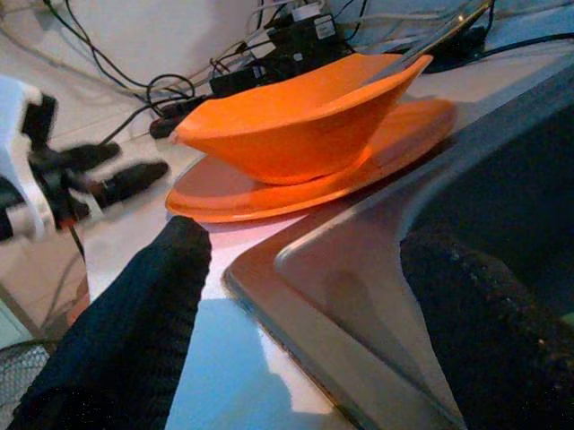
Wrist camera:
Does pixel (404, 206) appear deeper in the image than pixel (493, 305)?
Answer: yes
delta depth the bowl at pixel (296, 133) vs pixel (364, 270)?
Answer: Relative to the camera, the bowl at pixel (296, 133) is deeper than pixel (364, 270) by 0.036 m.
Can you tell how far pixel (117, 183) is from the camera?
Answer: The scene depth at pixel (117, 183) is 0.340 m.
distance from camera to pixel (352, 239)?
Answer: The estimated depth of pixel (352, 239) from the camera is 0.191 m.
